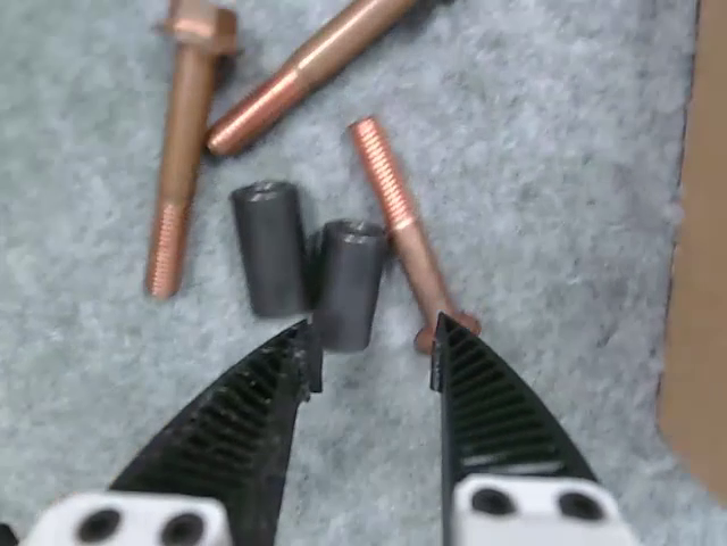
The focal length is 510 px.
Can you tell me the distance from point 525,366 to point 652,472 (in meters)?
0.073

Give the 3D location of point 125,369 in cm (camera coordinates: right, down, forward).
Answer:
(-6.9, 3.0, 15.4)

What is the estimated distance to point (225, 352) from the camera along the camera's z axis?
157 millimetres

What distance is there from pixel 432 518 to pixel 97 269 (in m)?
0.142

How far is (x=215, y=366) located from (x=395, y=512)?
0.281 ft

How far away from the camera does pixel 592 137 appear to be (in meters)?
0.145

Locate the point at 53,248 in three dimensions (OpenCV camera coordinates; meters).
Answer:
(-0.082, -0.005, 0.140)

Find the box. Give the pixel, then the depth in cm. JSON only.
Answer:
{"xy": [699, 286], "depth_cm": 14.9}

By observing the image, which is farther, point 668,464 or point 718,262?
point 668,464

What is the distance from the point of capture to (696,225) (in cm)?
14.6

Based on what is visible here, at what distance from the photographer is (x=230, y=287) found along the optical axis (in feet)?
0.491

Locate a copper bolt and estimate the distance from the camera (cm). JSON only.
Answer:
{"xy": [403, 233], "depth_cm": 14.2}

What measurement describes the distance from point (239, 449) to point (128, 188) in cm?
8.0

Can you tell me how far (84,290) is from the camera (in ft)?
0.476

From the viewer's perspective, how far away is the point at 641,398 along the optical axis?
179mm

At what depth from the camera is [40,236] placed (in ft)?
0.454

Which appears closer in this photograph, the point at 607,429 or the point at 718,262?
the point at 718,262

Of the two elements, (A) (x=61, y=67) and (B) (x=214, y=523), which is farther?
(A) (x=61, y=67)

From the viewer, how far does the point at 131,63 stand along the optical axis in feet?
0.416
